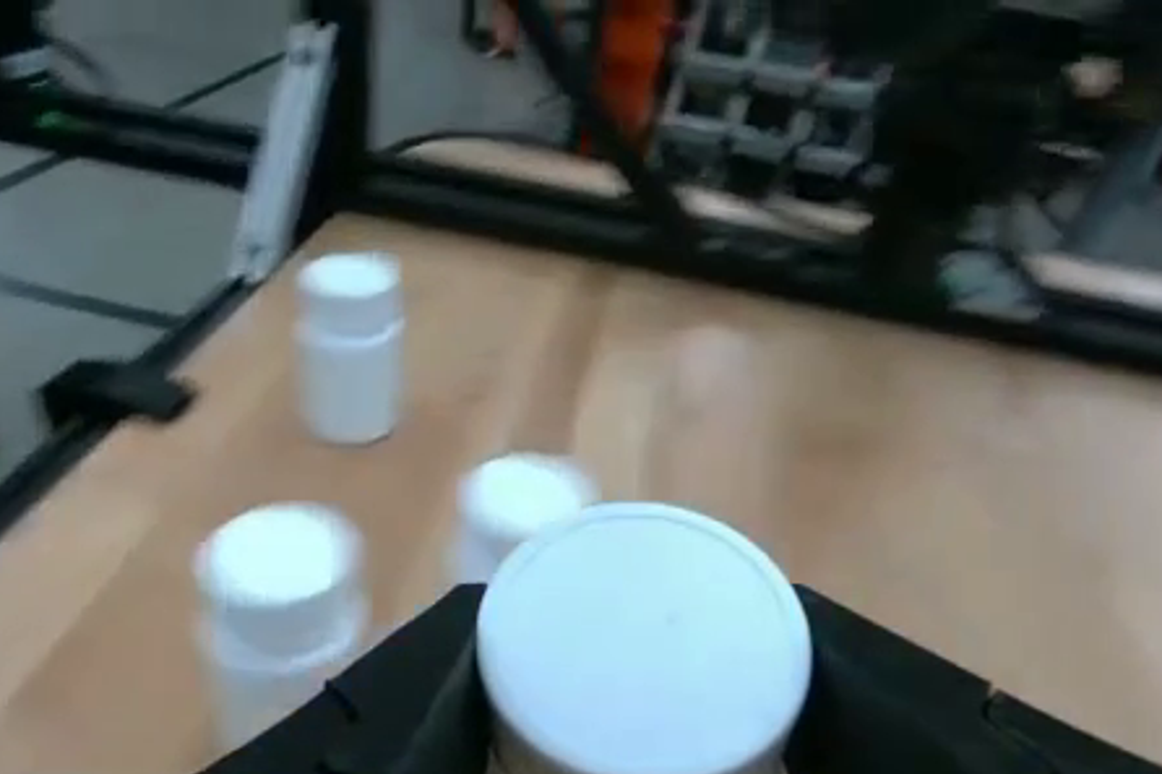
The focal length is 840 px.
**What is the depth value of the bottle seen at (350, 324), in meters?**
roughly 0.318 m

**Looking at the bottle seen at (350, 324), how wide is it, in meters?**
roughly 0.040 m

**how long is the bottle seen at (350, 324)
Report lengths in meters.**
roughly 0.077 m

